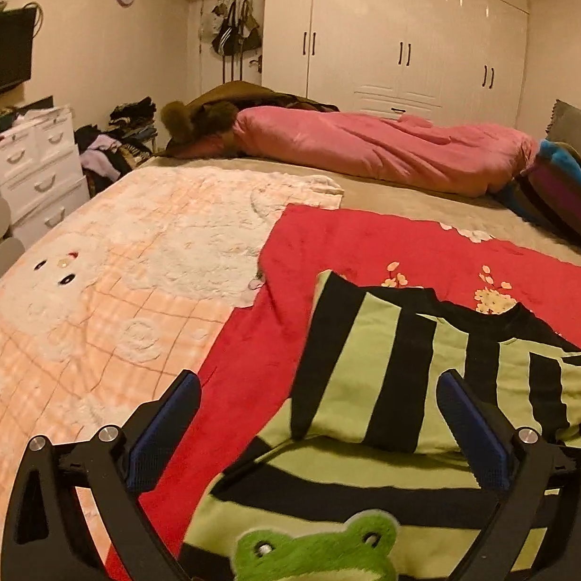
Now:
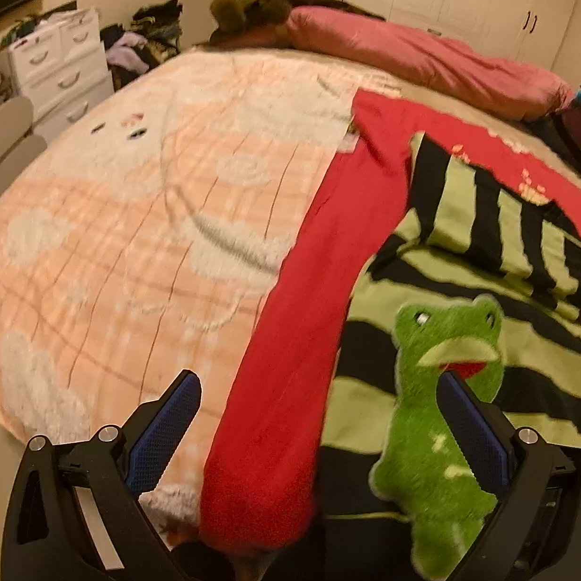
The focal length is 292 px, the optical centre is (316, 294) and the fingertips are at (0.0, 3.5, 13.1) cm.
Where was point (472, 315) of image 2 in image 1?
[332, 545]
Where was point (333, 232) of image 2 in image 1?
[197, 433]
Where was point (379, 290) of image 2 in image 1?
[224, 511]
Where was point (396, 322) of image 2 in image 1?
[236, 549]
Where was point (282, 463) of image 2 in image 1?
out of view
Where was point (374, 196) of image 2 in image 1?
[259, 373]
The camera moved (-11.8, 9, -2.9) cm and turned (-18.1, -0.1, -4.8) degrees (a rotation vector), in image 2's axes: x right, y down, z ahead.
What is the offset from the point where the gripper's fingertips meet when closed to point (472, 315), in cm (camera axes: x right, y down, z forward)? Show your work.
In image 1: (332, 545)
Lens distortion: too large to triangulate
Estimated depth ≈ 19.8 cm
Right of the camera ≈ 11.7 cm
Down from the camera ≈ 1.6 cm
From the fingertips = (right, down, depth) − fingertips = (11.7, 1.6, 19.8) − (0.0, 3.5, 13.1) = (11.7, -1.9, 6.7) cm
Between the fingers? no
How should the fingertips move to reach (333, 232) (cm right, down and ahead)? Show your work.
In image 1: (197, 433)
Lens distortion: too large to triangulate
Estimated depth ≈ 25.5 cm
Right of the camera = (x − centre x) × depth / focal length = (333 − 316) × 25.5 / 292 = 1.5 cm
Down from the camera = (y − centre y) × depth / focal length = (232 − 294) × 25.5 / 292 = -5.4 cm
From the fingertips = (right, down, depth) − fingertips = (1.5, -5.4, 25.5) − (0.0, 3.5, 13.1) = (1.5, -8.9, 12.4) cm
Between the fingers? no
